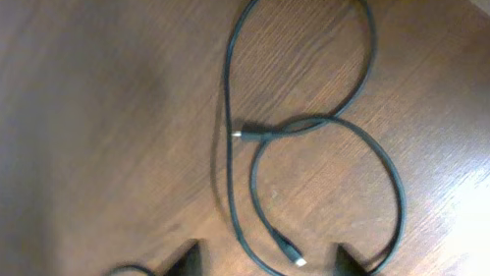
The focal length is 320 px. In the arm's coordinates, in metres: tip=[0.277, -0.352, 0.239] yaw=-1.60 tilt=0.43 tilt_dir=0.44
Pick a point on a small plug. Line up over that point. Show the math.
Small plug: at (289, 248)
Going straight down, the gripper lands at: (320, 167)
Error right in the picture ≈ -0.031 m
Error up in the picture ≈ -0.090 m
Picture right, in the arm's axes = (cos(yaw), sin(yaw)) = (cos(-1.60), sin(-1.60)) = (-0.029, -1.000)
Picture up, in the arm's axes = (-sin(yaw), cos(yaw)) = (1.000, -0.029)
Move = error right × picture right + error up × picture up = -0.031 × (-0.029, -1.000) + (-0.090) × (1.000, -0.029) = (-0.089, 0.034) m
Target = tip + move = (0.277, -0.352) + (-0.089, 0.034) = (0.188, -0.318) m
Length of the move = √((-0.089)² + 0.034²) = 0.095 m
Lined up before moving (within 0.02 m)? 0.095 ≥ 0.02, so no
